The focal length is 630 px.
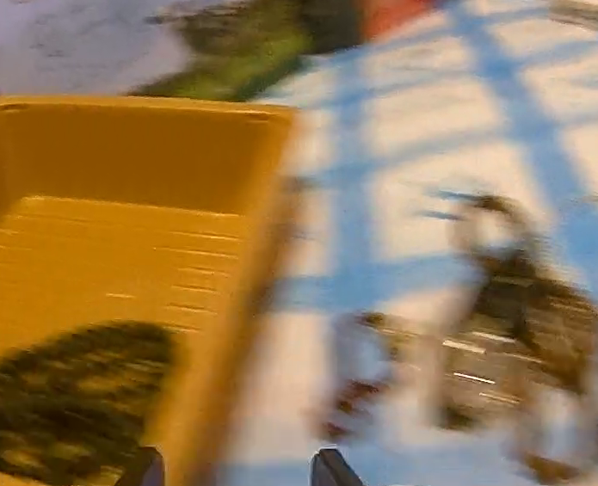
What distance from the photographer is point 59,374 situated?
10.98 inches

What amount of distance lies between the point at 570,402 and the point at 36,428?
0.217m

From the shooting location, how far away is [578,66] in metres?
0.442

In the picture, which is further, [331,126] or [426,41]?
[426,41]

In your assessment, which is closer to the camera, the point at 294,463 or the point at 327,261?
the point at 294,463

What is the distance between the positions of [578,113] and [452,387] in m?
0.249

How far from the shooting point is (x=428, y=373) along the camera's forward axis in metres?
0.260

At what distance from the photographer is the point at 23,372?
0.908 ft

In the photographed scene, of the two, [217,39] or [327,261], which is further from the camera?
[217,39]

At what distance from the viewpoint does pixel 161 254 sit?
375mm

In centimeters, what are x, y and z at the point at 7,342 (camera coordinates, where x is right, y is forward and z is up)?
(-15.6, 31.7, -5.2)

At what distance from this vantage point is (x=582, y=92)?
41.0 cm

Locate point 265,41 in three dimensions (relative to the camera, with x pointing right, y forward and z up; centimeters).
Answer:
(-2.8, 56.2, 18.3)

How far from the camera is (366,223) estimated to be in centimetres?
36.0

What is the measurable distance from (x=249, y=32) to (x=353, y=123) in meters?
0.152

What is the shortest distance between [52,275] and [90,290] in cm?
2.9

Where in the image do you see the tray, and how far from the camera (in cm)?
(101, 223), 39.6 cm

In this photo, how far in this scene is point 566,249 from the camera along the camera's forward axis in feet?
0.962

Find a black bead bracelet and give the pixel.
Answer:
(58, 395)
